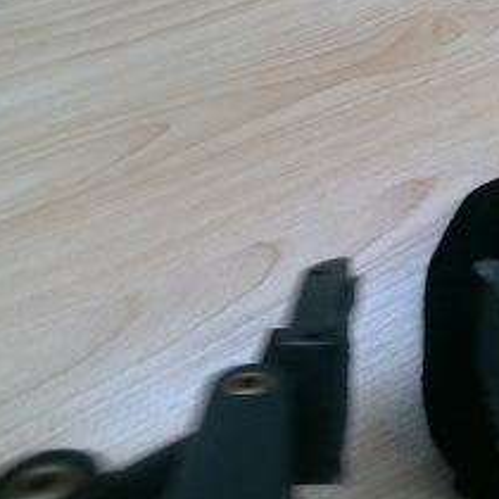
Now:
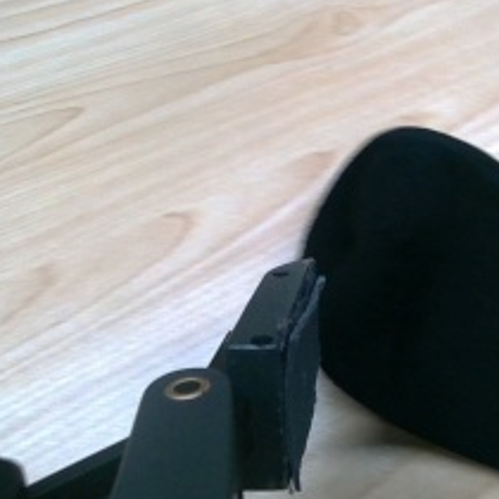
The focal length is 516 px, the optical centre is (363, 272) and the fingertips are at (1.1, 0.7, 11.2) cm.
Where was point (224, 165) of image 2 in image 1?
[315, 190]
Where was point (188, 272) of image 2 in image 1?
[277, 310]
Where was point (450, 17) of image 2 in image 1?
out of view
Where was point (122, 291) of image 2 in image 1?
[207, 327]
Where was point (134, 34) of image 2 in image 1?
[223, 43]
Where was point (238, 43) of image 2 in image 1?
[330, 53]
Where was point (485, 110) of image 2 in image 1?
out of view
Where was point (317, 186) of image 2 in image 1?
[416, 218]
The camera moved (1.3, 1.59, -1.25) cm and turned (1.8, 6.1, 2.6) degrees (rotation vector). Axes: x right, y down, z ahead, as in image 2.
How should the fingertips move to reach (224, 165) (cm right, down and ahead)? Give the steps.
In image 1: (315, 190)
Lens distortion: small
Without the rotation = (315, 190) rotated by (-1.8, -6.1, -2.6) degrees = (256, 209)
Shift in y = 209 - 165 = 44 px
Pixels from centre = 209 - 272 = -63 px
Depth = (focal length * move down - pixels from centre * move ahead) / shift = (516 * 1.59 - (-63) * (-1.25)) / 44 = (820.44 - 78.75) / 44 = 741.69 / 44 = 16.9 cm
Right of the camera = (x - centre x) * depth / focal length = (224 - 363) * 16.9 / 516 = -4.6 cm
Down from the camera = (y - centre y) * depth / focal length = (165 - 272) * 16.9 / 516 = -3.5 cm
From the fingertips = (right, down, depth) - fingertips = (-4.6, -3.5, 16.9) - (1.1, 0.7, 11.2) = (-5.7, -4.2, 5.7) cm
Between the fingers? no
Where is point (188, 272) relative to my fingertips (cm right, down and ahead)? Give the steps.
In image 1: (277, 310)
Lens distortion: small
Without the rotation = (277, 310) rotated by (-1.8, -6.1, -2.6) degrees = (221, 333)
Shift in y = 333 - 272 = 61 px
Pixels from centre = 333 - 272 = 61 px
Depth = (focal length * move down - pixels from centre * move ahead) / shift = (516 * 1.59 - 61 * (-1.25)) / 61 = (820.44 - (-76.25)) / 61 = 896.69 / 61 = 14.7 cm
Right of the camera = (x - centre x) * depth / focal length = (188 - 363) * 14.7 / 516 = -5.0 cm
Down from the camera = (y - centre y) * depth / focal length = (272 - 272) * 14.7 / 516 = 0.0 cm
From the fingertips = (right, down, depth) - fingertips = (-5.0, 0.0, 14.7) - (1.1, 0.7, 11.2) = (-6.1, -0.7, 3.5) cm
Between the fingers? no
